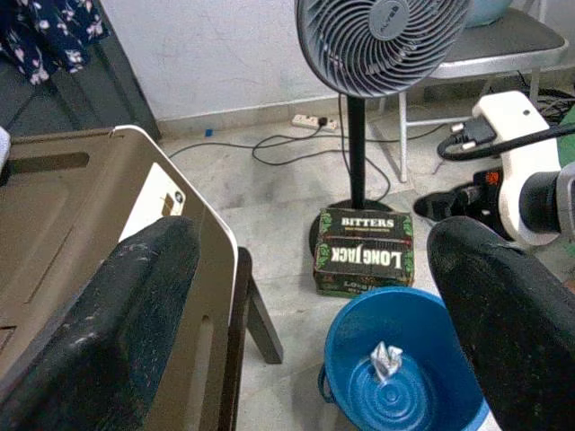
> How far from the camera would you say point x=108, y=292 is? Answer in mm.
61 mm
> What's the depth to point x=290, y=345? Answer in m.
0.904 m
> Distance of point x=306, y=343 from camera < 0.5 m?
no
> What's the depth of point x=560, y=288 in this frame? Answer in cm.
6.4 cm
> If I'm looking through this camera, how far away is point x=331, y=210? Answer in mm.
953 mm
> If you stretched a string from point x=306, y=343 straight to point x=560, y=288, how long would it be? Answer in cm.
88.9 cm
